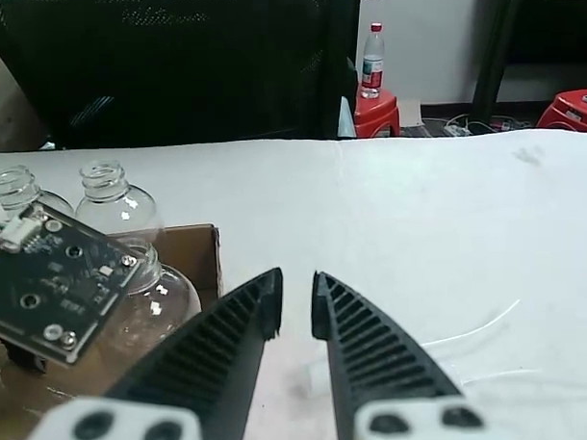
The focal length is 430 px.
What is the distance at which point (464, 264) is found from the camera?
0.31m

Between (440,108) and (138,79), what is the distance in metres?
1.91

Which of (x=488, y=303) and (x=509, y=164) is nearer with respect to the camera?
(x=488, y=303)

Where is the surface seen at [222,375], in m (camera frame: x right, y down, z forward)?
(-0.014, 0.032, 0.090)

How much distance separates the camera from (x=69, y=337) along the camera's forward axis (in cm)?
13.7

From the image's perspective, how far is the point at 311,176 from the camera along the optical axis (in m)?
0.41

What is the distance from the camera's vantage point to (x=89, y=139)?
0.63 metres

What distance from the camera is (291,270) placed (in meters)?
0.31

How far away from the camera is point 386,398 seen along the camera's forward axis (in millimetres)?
84

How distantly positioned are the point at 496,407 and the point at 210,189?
27.7cm

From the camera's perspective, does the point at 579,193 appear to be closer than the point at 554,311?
No

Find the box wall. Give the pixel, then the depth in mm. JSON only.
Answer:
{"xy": [198, 249], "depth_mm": 268}

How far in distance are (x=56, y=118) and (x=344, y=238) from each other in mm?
491

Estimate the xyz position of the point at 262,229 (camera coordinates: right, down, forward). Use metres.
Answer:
(-0.025, 0.008, 0.344)

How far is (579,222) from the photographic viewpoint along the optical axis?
347 millimetres

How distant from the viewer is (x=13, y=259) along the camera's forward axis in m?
0.14

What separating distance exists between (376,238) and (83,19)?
15.87 inches

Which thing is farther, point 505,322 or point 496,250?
point 496,250
